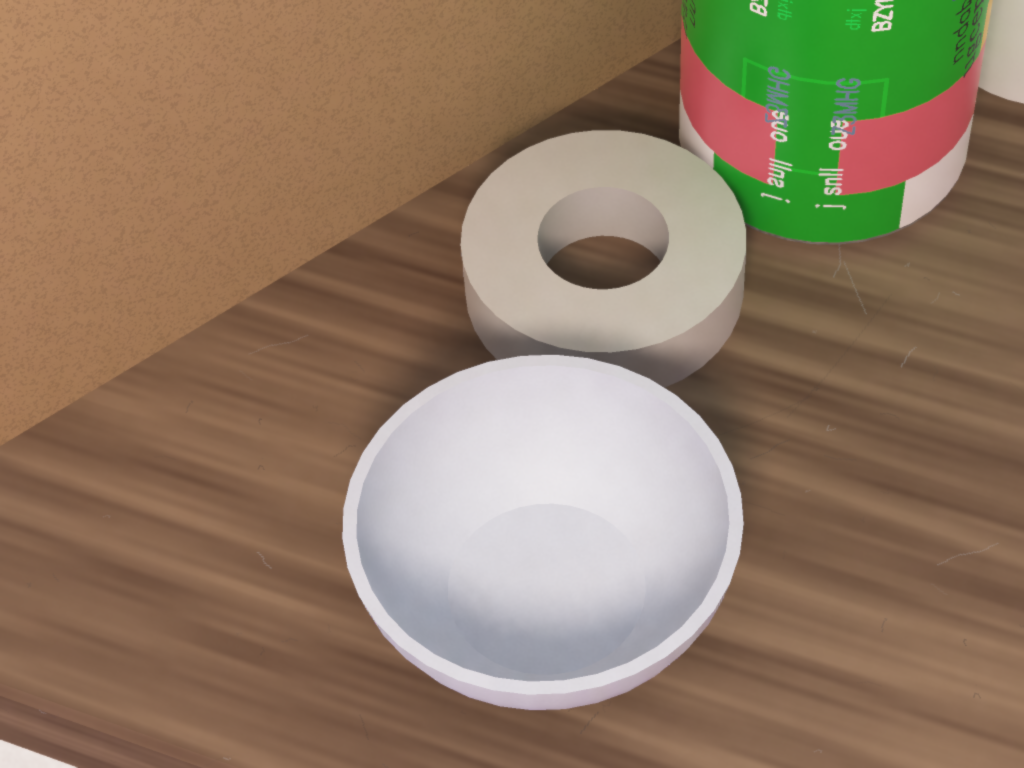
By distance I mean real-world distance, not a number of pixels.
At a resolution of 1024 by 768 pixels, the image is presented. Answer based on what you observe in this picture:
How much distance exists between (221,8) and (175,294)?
8.5cm

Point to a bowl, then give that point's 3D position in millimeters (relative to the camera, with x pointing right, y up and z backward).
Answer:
(543,530), at (7, -34, -548)

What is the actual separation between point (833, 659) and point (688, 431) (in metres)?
0.060

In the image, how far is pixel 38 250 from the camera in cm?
53.5

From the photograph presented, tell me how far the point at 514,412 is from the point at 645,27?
0.439 ft

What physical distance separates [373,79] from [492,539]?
115 mm

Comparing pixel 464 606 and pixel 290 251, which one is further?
pixel 290 251

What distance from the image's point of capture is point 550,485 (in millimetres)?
552

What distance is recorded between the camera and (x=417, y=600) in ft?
1.744

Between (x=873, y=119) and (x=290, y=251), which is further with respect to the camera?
(x=290, y=251)

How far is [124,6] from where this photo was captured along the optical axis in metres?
0.501

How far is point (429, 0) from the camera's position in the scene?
56.4 cm

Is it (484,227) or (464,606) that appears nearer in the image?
(464,606)

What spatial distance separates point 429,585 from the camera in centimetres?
53.7

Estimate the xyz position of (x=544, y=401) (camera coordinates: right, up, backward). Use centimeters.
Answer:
(0.7, -0.4, -54.5)

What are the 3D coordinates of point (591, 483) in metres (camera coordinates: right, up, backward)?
(0.018, -0.023, -0.550)

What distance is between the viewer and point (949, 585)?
21.22 inches

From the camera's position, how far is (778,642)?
0.532 meters
